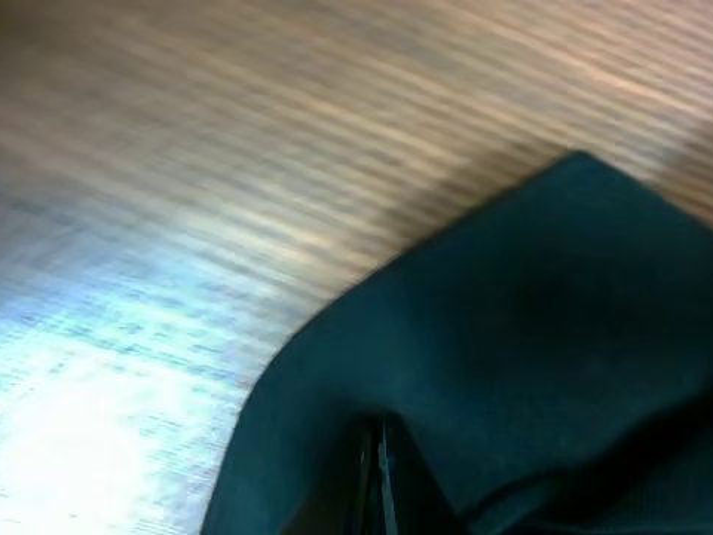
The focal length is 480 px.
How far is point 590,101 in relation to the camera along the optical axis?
3.57 inches

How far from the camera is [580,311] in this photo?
9.6 cm

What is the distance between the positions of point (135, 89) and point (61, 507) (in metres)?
0.088

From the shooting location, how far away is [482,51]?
90mm

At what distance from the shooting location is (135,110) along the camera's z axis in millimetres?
92

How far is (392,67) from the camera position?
0.296 feet

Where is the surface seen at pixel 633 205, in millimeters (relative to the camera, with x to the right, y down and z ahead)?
(55, -12, 92)

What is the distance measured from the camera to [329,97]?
0.300 ft

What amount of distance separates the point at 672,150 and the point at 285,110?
0.076 metres

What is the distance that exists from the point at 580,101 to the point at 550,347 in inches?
1.92

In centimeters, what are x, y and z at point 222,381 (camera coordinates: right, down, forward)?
(-2.7, 2.3, 10.0)

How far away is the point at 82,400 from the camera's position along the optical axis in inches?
3.99

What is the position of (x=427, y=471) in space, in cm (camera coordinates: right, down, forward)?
(1.0, 3.0, 7.0)

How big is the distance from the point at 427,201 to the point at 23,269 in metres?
0.081

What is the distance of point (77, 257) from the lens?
9.7 cm

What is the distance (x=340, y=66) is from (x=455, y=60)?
22 mm

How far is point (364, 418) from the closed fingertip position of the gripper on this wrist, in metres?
0.005

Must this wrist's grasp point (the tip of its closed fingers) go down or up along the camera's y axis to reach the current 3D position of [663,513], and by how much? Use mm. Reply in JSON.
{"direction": "down", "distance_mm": 20}

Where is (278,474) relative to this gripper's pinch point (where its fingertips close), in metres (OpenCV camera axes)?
(-0.020, 0.009, 0.006)

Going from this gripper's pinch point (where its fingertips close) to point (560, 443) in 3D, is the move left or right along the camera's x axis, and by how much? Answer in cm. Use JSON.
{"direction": "right", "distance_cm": 4.0}

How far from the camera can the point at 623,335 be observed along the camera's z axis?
0.317ft

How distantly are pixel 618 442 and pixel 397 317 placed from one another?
5.5 centimetres
